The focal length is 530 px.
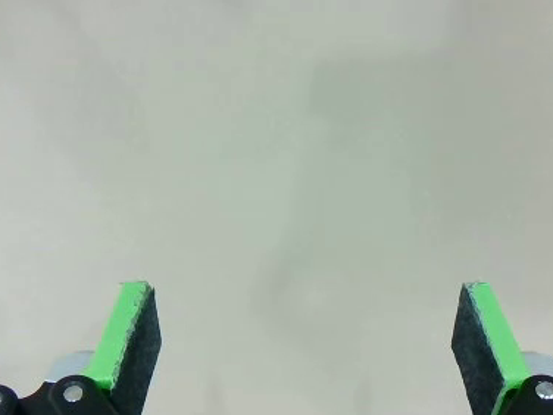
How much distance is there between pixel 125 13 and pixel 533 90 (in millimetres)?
262

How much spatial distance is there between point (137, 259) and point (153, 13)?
15.3 centimetres

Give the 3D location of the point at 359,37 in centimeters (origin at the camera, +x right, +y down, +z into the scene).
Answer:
(4.8, -10.0, 29.9)

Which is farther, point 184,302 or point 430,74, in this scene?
point 184,302

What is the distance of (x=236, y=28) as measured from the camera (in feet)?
0.969

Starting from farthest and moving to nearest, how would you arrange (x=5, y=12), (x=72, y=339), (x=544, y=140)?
(x=72, y=339) → (x=544, y=140) → (x=5, y=12)

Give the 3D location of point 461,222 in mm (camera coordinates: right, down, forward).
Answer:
(123, 11, 341)

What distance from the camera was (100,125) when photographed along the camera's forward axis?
0.309 meters

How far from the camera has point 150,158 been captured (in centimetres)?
31.6

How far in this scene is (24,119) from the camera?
307mm

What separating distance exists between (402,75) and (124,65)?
0.548ft

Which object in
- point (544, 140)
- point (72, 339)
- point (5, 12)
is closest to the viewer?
point (5, 12)

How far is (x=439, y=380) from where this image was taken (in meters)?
0.382

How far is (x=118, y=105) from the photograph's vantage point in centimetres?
30.6

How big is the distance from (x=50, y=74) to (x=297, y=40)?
0.152m

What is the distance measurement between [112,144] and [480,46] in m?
0.235

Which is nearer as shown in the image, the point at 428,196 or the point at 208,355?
the point at 428,196

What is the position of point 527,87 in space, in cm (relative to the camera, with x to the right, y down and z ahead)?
(16.3, -7.6, 31.3)

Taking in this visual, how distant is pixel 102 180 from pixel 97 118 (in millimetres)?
38

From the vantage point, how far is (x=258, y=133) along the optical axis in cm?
31.4

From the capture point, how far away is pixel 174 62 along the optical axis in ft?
0.984

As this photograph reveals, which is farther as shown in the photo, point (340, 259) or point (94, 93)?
point (340, 259)

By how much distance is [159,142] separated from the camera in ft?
1.028
